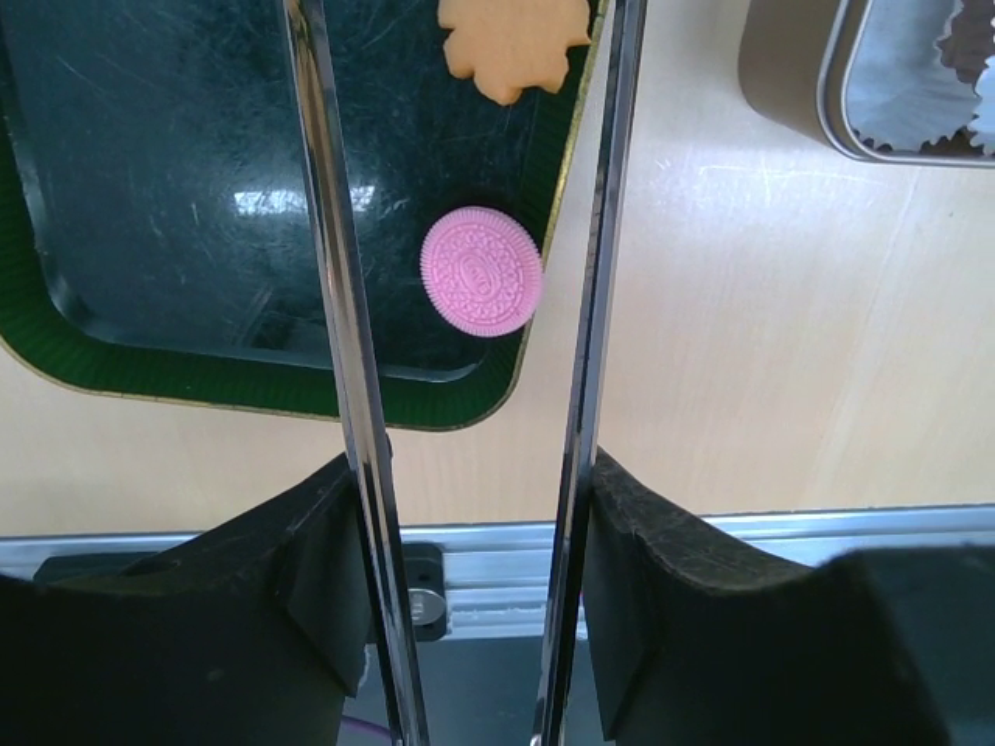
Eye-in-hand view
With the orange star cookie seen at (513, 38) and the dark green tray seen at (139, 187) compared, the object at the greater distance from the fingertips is the dark green tray.
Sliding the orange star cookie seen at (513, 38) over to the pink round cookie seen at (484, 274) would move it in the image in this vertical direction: down.
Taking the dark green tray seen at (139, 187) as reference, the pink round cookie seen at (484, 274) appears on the right side in the photo.
